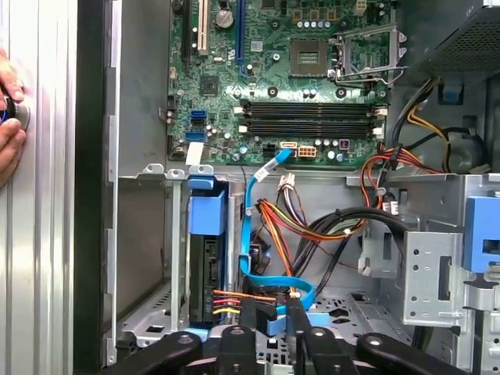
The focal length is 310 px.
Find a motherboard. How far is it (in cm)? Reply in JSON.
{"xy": [269, 76], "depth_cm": 34.9}
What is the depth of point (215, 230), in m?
0.21
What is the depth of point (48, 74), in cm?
38.9
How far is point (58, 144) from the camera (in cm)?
39.0
